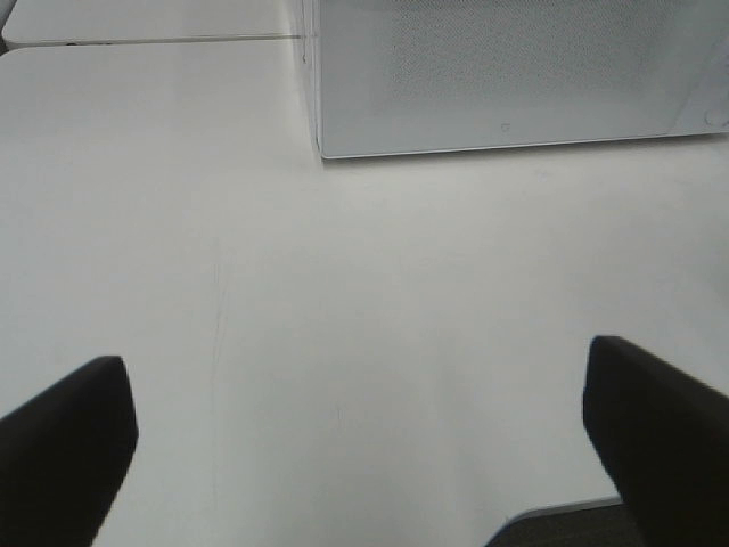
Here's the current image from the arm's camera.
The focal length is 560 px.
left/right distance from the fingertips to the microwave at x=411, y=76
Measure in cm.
4.6 centimetres to the right

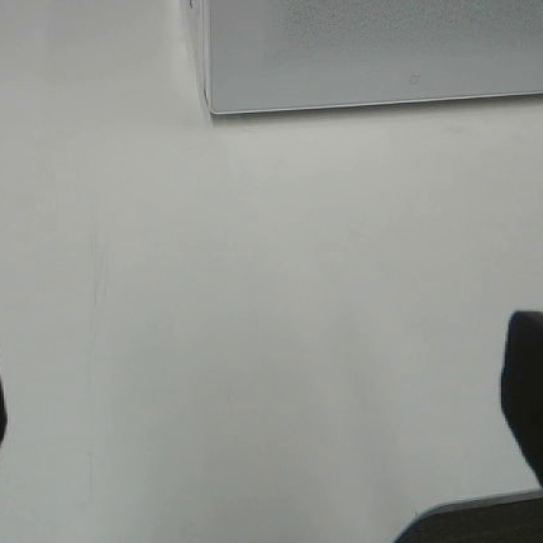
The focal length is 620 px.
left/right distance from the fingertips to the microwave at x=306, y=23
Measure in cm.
4.3 centimetres to the right

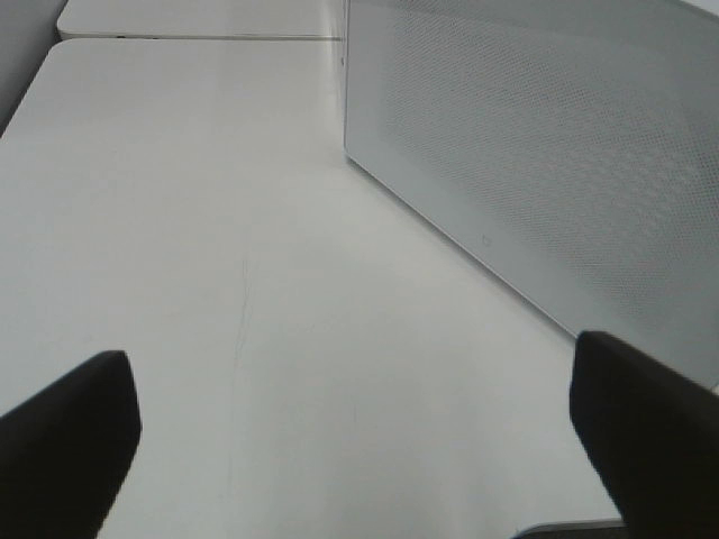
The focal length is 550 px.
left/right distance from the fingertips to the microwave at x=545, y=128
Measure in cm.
12.1 centimetres to the right

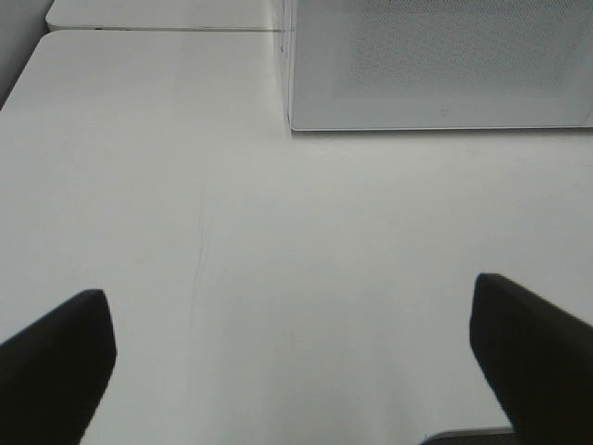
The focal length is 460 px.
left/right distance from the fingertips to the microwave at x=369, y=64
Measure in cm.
8.4 centimetres to the right

